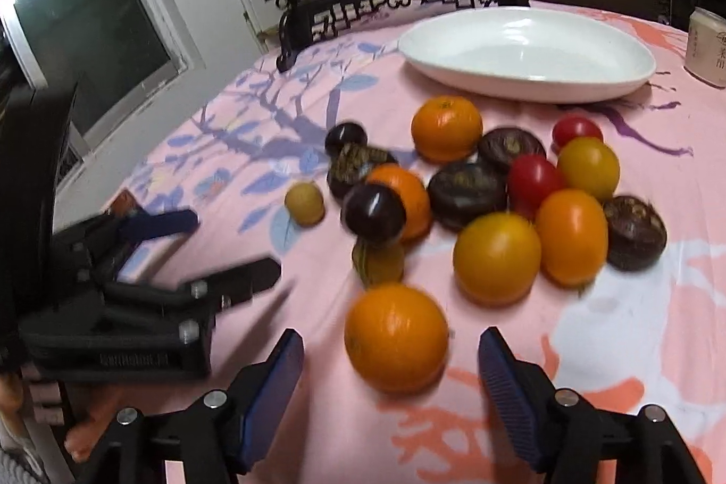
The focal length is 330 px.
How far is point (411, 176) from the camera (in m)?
0.154
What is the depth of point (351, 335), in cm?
11.2
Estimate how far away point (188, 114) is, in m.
1.027
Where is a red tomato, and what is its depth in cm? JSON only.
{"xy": [533, 177], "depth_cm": 14.5}
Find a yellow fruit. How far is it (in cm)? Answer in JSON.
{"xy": [498, 249], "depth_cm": 11.9}
